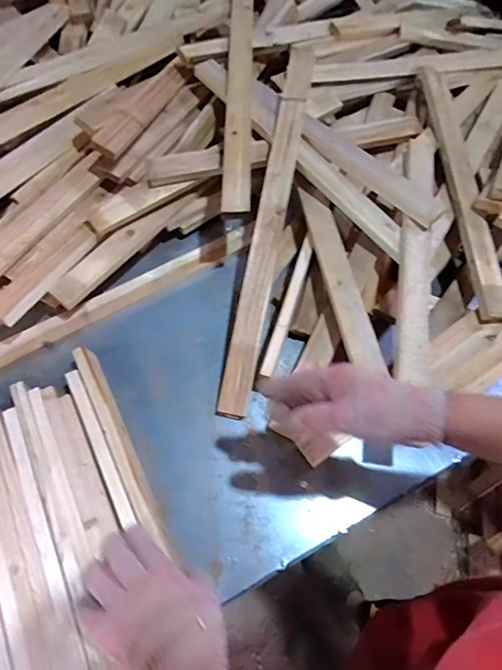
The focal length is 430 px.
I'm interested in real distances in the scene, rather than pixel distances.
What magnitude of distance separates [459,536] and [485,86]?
3.858 feet

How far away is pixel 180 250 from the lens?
30.75 inches

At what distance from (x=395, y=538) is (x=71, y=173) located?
4.149 feet

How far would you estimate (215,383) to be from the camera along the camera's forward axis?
24.96 inches

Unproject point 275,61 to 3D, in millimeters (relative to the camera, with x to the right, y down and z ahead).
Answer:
(52, -588, 931)

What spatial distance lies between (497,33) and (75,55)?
983 millimetres

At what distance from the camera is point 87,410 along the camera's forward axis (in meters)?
0.570

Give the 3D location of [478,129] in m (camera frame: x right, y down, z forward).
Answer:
(0.439, -0.397, 0.835)

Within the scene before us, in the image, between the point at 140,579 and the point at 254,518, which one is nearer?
the point at 140,579

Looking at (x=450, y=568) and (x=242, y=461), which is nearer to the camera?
(x=242, y=461)

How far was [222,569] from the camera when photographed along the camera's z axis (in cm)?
51.1

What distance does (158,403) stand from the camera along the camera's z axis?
24.38 inches

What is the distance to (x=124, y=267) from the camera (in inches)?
29.37

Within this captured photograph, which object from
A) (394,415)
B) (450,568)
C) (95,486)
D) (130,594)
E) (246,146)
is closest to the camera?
(394,415)

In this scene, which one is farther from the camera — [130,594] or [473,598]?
[473,598]

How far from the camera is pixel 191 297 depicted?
707 millimetres

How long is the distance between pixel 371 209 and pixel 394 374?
0.279 meters

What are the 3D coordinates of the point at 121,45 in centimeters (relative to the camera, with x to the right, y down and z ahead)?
(-23.9, -53.2, 79.7)

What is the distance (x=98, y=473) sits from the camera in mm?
531

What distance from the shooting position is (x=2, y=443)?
1.775ft

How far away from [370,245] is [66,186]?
50.2 centimetres

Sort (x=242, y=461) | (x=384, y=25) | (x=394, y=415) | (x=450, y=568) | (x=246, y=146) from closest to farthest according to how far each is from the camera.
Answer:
(x=394, y=415)
(x=242, y=461)
(x=246, y=146)
(x=384, y=25)
(x=450, y=568)

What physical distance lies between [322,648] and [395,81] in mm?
1348
